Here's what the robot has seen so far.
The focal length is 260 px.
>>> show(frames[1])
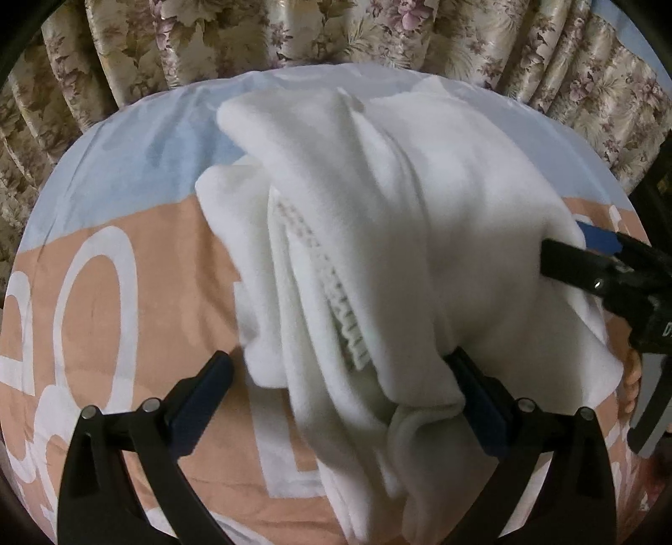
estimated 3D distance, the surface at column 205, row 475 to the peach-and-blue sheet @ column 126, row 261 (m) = 0.14
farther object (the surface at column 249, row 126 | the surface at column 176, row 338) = surface at column 176, row 338
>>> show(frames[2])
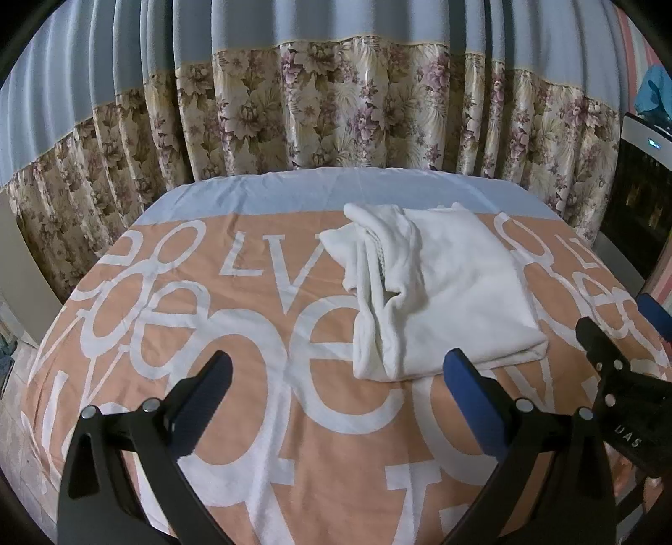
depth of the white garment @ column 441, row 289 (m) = 0.24
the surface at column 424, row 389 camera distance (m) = 0.19
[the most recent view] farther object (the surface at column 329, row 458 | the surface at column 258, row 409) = surface at column 258, row 409
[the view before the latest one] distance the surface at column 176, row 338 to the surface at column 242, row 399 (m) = 0.05
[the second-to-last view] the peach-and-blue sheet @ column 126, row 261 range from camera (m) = 0.13
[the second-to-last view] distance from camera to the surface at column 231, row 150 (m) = 0.17
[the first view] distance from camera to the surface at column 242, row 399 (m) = 0.10
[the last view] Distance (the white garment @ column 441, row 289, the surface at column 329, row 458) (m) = 0.18
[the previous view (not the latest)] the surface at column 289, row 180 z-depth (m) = 0.08
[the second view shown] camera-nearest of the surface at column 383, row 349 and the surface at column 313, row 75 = surface at column 383, row 349
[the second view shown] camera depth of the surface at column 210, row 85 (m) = 0.63
